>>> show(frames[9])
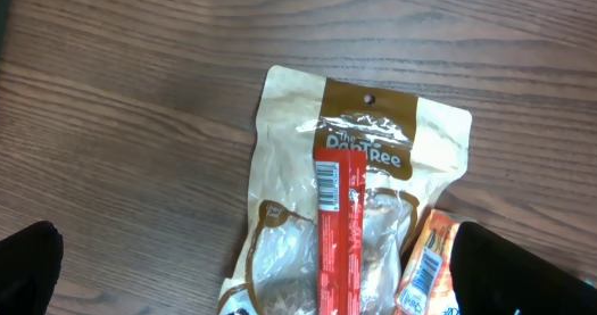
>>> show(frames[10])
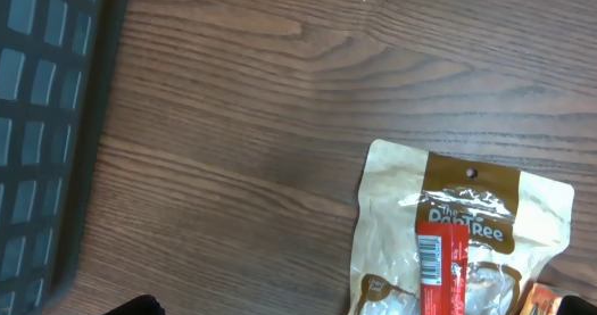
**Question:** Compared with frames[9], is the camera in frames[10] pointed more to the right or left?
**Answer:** left

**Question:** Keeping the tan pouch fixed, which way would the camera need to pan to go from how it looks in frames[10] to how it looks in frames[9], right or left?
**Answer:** right

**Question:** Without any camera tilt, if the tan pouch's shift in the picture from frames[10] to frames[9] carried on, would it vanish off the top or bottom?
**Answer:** top

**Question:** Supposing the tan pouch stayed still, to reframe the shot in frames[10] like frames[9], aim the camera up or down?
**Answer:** down

